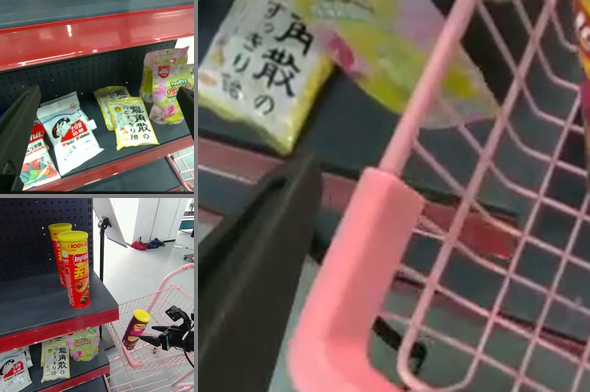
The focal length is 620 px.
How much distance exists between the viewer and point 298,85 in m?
0.523

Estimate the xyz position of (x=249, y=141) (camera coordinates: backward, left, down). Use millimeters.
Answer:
(-557, 121, -47)

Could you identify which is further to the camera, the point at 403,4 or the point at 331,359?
the point at 403,4

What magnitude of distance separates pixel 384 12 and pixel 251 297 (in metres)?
0.292

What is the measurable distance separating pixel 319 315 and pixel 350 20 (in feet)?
0.821

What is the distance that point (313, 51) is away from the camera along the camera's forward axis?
52.3 cm

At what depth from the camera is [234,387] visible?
3.45 inches

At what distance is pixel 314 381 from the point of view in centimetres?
19.8

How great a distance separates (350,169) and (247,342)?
1.351 feet

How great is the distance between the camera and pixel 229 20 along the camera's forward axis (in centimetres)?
57.0

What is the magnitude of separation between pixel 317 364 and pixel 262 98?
0.372 meters

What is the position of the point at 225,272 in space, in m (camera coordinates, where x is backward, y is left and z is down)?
(-0.094, 0.024, 0.011)

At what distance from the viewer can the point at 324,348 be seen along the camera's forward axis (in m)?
0.200

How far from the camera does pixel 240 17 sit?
563 millimetres

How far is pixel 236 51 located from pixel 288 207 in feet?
1.570

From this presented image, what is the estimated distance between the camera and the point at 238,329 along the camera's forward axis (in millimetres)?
88

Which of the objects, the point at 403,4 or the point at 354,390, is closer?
the point at 354,390

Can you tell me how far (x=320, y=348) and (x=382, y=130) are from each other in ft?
1.020

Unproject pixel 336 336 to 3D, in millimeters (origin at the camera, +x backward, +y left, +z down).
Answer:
(-205, 18, 46)

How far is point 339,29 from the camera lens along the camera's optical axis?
1.388ft
